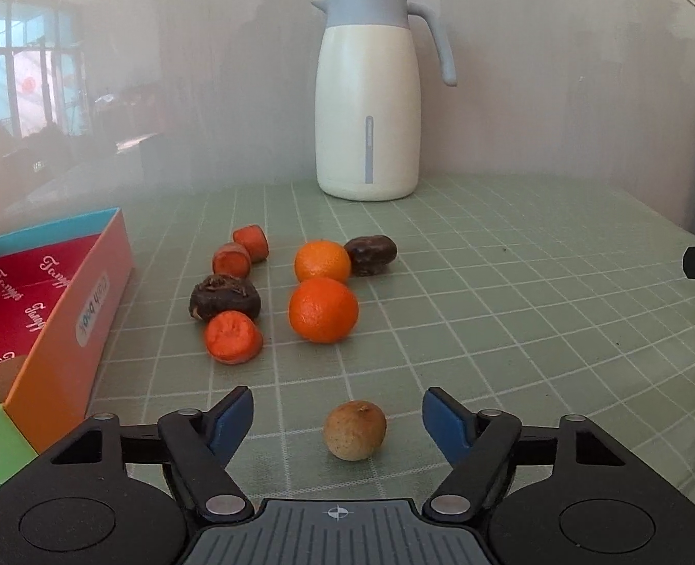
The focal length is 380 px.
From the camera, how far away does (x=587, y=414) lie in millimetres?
168

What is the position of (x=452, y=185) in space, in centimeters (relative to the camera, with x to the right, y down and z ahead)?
(14.7, -13.6, 51.1)

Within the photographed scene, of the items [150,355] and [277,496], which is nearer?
[277,496]

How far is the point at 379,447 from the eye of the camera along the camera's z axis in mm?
161

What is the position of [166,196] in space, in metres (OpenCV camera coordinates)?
(-0.266, -0.130, 0.513)

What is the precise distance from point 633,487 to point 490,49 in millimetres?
617

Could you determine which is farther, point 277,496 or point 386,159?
point 386,159

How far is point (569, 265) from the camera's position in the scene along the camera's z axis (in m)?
0.32

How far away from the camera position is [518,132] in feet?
1.84

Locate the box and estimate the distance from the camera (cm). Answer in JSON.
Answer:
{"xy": [82, 307], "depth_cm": 18.8}

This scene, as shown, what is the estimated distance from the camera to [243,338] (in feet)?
0.67

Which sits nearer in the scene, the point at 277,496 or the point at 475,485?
the point at 475,485

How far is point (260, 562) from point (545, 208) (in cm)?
50.7

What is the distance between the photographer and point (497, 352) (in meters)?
0.22

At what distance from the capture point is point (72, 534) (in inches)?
1.57

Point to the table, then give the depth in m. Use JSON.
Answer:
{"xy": [518, 307], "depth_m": 0.259}

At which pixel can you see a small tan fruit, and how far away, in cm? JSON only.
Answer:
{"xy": [355, 430], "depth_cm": 14.6}

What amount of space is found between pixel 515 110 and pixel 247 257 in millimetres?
511

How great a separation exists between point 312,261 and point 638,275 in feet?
1.04

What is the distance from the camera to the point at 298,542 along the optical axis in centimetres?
5.0
